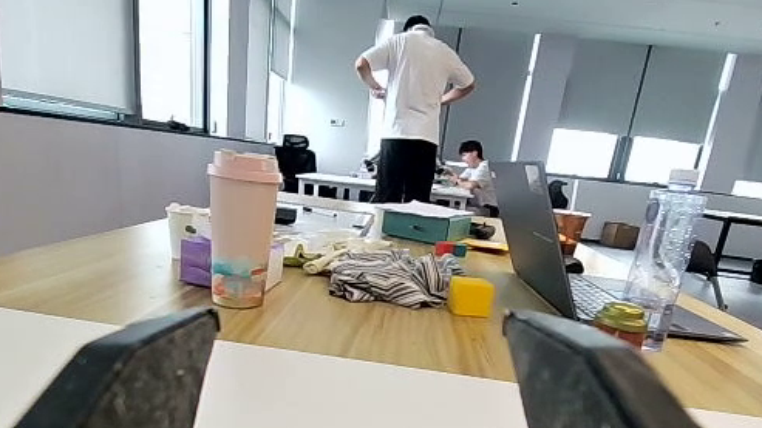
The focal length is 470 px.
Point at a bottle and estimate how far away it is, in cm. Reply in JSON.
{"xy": [673, 210], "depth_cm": 54.9}
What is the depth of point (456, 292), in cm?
59.7
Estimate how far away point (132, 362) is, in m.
0.07
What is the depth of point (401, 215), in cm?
113.2
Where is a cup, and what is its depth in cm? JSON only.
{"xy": [244, 180], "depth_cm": 48.9}
